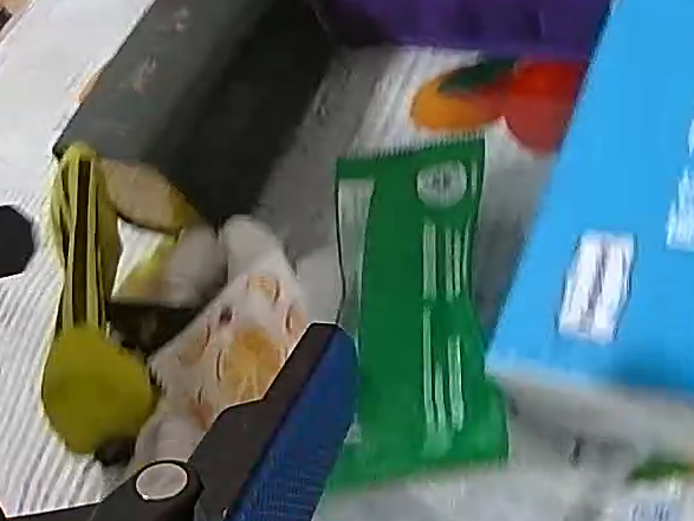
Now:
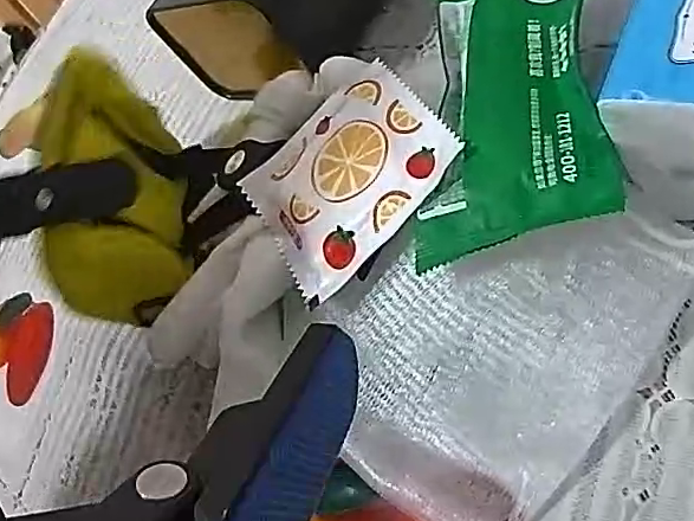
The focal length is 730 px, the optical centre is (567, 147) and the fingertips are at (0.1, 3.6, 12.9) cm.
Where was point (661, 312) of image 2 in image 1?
out of view
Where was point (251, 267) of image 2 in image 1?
[166, 443]
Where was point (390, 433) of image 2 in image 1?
out of view
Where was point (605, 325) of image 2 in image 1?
out of view
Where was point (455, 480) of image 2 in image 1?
out of view
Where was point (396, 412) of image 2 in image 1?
out of view
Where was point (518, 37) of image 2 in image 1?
[414, 244]
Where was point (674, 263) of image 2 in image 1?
[553, 491]
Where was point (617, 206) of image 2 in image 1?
[501, 453]
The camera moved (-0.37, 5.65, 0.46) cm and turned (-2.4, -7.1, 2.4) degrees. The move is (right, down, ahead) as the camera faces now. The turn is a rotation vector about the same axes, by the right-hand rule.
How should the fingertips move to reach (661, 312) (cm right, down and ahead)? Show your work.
Same point in image 1: out of view, so can't triangulate
Depth ≈ 18.5 cm
Right of the camera = (x − centre x) × depth / focal length = (661 − 567) × 18.5 / 730 = 2.4 cm
Down from the camera = (y − centre y) × depth / focal length = (312 − 147) × 18.5 / 730 = 4.2 cm
From the fingertips = (right, down, depth) − fingertips = (2.4, 4.2, 18.5) − (0.1, 3.6, 12.9) = (2.3, 0.6, 5.6) cm
Would the fingertips close on that exact spot? no
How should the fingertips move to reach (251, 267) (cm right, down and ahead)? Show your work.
Same point in image 1: (166, 443)
Lens distortion: too large to triangulate
Depth ≈ 20.4 cm
Right of the camera ≈ -9.6 cm
Down from the camera ≈ 3.6 cm
From the fingertips = (right, down, depth) − fingertips = (-9.6, 3.6, 20.4) − (0.1, 3.6, 12.9) = (-9.7, 0.0, 7.5) cm
Would the fingertips close on that exact spot? no
